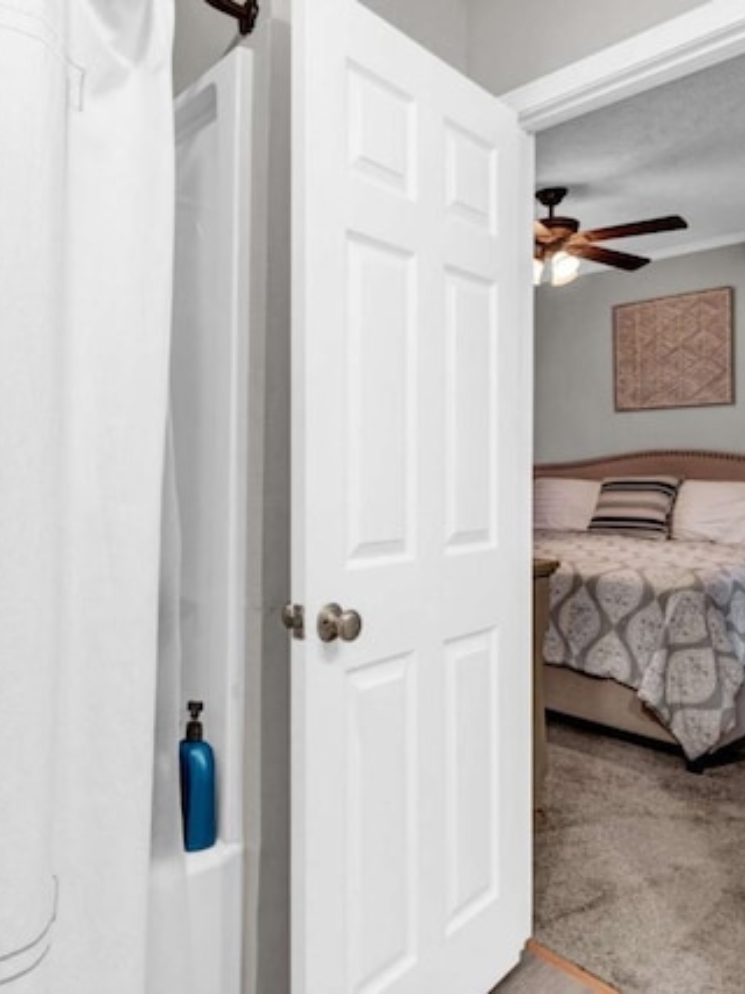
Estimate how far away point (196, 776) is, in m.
1.50
